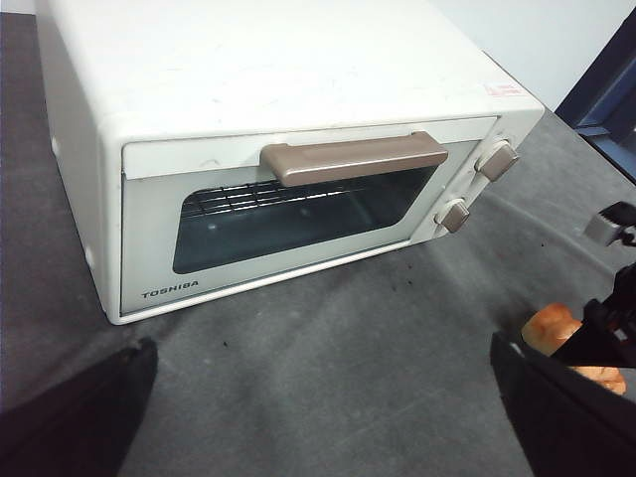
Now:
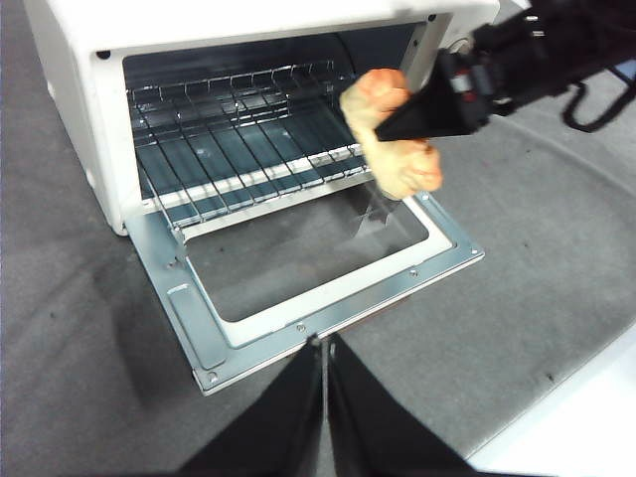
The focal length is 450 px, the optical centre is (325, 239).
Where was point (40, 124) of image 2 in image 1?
[35, 179]
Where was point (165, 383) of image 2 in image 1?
out of view
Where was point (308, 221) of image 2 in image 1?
[321, 311]
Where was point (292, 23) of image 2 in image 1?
[347, 122]
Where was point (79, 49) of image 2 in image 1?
[110, 137]
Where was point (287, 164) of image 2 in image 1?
[306, 250]
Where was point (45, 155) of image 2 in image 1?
[36, 216]
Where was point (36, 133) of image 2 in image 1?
[29, 189]
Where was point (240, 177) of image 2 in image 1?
[256, 263]
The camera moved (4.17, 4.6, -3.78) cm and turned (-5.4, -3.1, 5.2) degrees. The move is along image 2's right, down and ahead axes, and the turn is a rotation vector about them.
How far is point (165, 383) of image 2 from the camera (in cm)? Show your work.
Same point in image 1: out of view, so can't triangulate
Estimated depth ≈ 34.4 cm
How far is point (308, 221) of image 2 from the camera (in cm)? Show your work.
Same point in image 1: (321, 311)
Lens distortion: small
With the camera's turn undone = (321, 311) rotated by (5.4, 3.1, -5.2) degrees = (350, 267)
Disparity in y = 267 - 221 = 46 px
Pixels from centre = 267 - 239 = 28 px
Depth = (focal length * move down - pixels from centre * move ahead) / disparity = (450 * 4.6 - 28 * (-3.78)) / 46 = (2070 - (-105.84)) / 46 = 2175.84 / 46 = 47.3 cm
